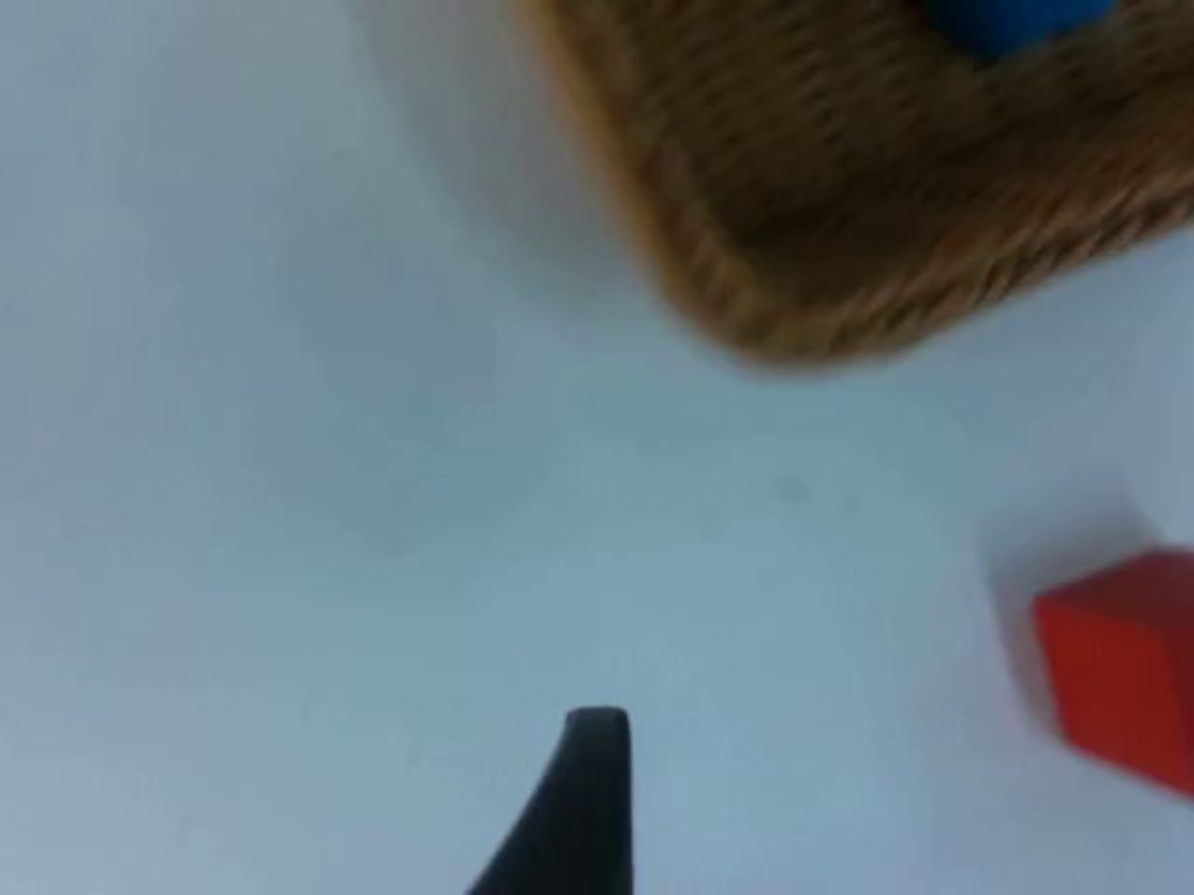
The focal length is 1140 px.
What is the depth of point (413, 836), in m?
0.267
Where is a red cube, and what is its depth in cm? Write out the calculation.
Position in the image: (1131, 660)
Edge pixels: (1112, 565), (1112, 765)
Apparent span = 765 - 565 = 200 px
Actual span ≈ 5.4 cm
Depth = focal length · actual span / apparent span = 1140 · 5.4 / 200 = 30.8 cm
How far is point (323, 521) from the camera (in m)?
0.259
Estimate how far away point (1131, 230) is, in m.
0.251
